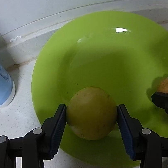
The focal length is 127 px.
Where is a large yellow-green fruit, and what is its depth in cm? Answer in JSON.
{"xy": [92, 112], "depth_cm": 9.6}
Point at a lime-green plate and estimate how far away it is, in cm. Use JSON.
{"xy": [93, 50], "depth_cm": 18.8}
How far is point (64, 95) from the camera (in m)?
0.154
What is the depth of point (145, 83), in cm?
16.2
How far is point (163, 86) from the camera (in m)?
0.122
